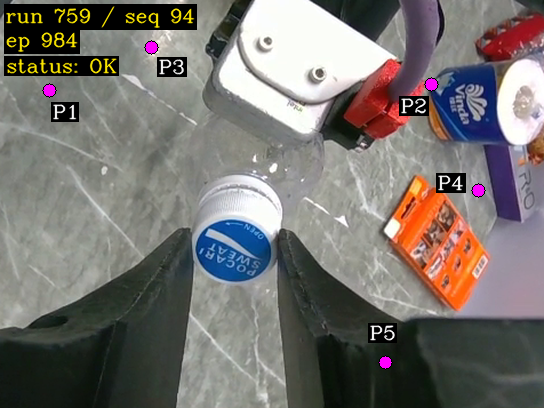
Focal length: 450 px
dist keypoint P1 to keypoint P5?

408 millimetres

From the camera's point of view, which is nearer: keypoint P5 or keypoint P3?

keypoint P5

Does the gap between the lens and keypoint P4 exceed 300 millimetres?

yes

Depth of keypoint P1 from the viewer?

372 millimetres

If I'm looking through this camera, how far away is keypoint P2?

610 millimetres

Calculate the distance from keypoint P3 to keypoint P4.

533 millimetres

